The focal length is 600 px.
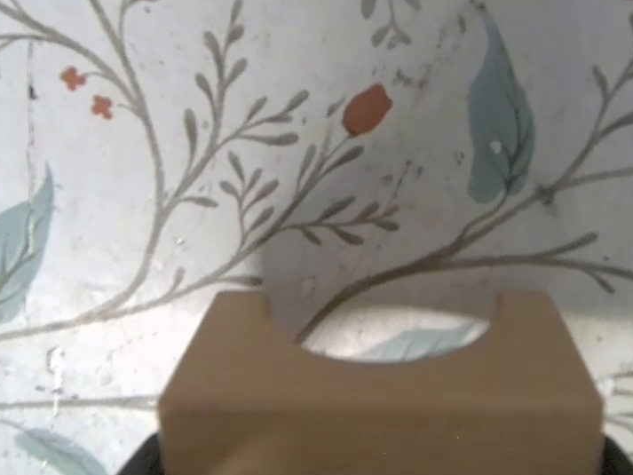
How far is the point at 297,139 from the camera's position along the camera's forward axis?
0.357 feet

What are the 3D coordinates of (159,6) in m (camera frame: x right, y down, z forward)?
(-0.027, -0.038, 0.103)

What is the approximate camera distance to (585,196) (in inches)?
4.20

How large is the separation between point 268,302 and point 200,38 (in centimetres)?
4.8

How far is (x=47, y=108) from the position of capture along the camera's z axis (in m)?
0.112

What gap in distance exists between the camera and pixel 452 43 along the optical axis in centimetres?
9.9

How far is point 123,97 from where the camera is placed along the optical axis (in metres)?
0.110

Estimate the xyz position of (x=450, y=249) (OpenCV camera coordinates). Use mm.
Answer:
(26, 2, 114)

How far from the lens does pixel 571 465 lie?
8.3cm

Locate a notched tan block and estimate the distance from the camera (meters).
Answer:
(380, 418), 0.083 meters

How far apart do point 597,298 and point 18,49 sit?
4.54 inches

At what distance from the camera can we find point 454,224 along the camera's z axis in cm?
11.2

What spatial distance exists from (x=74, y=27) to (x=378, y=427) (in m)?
0.080

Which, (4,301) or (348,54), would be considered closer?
(348,54)

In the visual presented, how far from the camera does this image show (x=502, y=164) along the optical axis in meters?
0.106

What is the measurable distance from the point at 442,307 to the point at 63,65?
0.081 metres

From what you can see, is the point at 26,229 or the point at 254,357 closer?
the point at 254,357

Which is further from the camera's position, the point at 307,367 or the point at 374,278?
the point at 374,278
